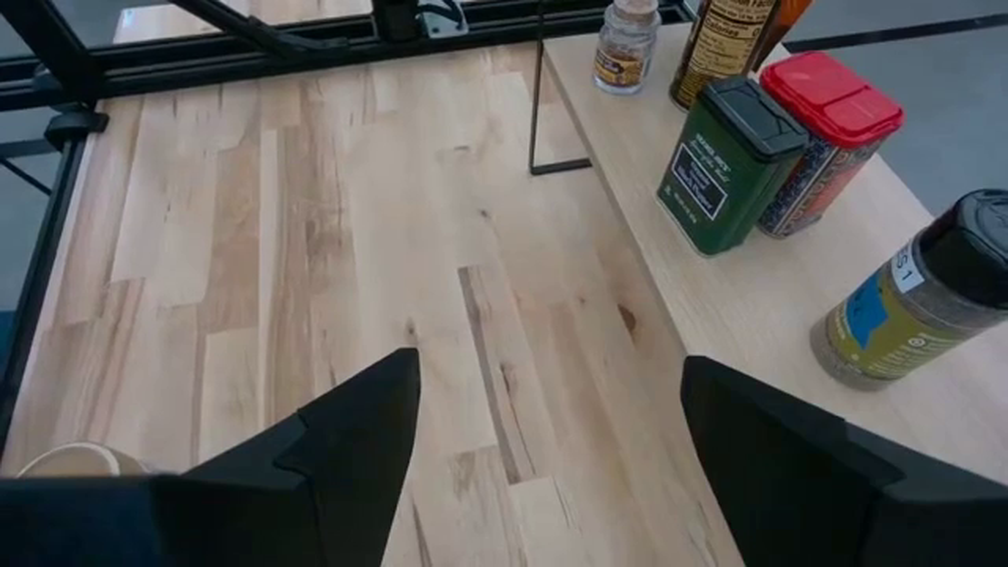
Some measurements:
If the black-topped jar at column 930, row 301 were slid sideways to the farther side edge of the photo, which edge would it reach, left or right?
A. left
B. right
A. left

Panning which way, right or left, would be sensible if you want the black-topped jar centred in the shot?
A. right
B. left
A. right

